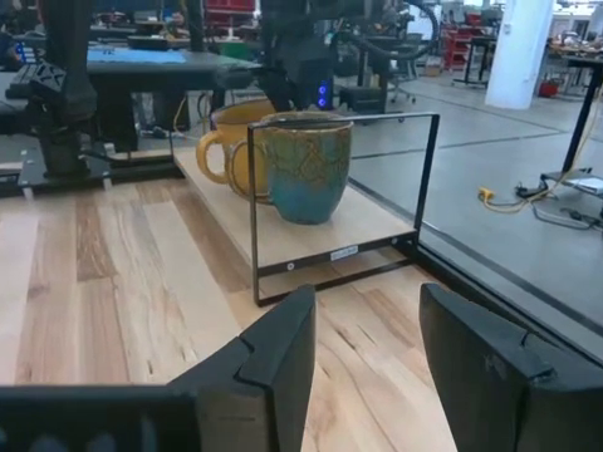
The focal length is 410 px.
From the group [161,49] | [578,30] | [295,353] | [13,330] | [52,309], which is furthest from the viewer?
[578,30]

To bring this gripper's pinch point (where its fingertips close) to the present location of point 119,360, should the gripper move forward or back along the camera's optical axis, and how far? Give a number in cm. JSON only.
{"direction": "forward", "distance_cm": 23.9}

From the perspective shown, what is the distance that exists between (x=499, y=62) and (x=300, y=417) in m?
6.098

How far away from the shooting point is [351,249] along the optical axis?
44.2 centimetres

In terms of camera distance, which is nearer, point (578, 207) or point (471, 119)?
point (578, 207)

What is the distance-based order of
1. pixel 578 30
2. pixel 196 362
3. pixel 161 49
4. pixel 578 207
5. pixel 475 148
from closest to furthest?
pixel 196 362, pixel 161 49, pixel 578 207, pixel 475 148, pixel 578 30

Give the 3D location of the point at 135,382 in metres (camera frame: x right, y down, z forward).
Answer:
(-0.130, 0.123, 0.328)

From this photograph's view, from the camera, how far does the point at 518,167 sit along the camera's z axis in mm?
3670

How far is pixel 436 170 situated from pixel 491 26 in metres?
3.352

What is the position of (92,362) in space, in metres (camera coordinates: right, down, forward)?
(-0.172, 0.112, 0.346)

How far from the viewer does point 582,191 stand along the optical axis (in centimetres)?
298.5

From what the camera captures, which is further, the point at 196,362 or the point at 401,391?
the point at 196,362

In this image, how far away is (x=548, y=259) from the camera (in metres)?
2.239

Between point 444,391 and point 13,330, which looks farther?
point 13,330

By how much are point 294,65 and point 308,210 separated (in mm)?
176

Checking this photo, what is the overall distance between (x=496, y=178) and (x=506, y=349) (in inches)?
148.54

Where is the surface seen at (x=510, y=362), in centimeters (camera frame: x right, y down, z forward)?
(3.3, 2.1, 6.2)

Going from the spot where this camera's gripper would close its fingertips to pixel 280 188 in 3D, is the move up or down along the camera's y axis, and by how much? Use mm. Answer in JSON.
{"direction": "up", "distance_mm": 60}

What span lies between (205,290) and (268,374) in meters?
0.391

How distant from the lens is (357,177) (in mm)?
3312

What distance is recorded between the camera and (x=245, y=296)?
0.430 meters

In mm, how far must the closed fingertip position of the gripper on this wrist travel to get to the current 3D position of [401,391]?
248

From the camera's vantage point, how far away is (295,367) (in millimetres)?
76

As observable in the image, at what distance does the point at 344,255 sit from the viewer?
0.439 m

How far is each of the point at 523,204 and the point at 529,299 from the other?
130.6 cm

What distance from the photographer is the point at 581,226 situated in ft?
8.658

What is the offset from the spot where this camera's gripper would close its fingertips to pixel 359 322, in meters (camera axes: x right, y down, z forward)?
(0.040, 0.075, 0.288)
